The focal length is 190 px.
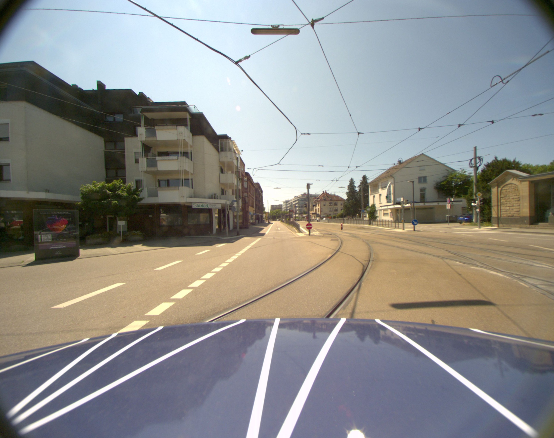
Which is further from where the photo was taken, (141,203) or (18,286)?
(141,203)

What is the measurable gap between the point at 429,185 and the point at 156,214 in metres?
47.7

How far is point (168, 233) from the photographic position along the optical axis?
19550mm

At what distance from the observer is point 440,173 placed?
128 feet

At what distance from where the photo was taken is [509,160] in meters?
20.3

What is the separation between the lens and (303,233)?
20277 mm

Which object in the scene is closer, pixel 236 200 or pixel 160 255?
pixel 160 255

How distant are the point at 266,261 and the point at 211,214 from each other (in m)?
15.3

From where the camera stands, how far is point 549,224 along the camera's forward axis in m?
15.6

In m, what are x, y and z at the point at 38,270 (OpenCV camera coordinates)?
(-9.57, 1.95, 7.76)

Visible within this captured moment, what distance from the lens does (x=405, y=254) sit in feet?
25.5

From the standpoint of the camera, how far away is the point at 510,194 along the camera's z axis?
18.2 meters

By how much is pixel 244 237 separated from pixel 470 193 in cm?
2719

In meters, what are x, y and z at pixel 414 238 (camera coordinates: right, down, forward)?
(8.63, 1.13, 12.28)

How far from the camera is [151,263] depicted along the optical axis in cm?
838

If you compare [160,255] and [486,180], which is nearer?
[160,255]

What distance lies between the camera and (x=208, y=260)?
858 cm

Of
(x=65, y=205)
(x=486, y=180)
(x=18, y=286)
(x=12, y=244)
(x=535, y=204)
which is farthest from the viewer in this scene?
(x=486, y=180)

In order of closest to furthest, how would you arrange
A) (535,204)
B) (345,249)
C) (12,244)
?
(345,249)
(12,244)
(535,204)

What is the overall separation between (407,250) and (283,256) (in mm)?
5396

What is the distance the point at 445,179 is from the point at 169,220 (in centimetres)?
4656

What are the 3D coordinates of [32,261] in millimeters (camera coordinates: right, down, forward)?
(-11771, 1912, 9312)

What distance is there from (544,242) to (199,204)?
22132 millimetres
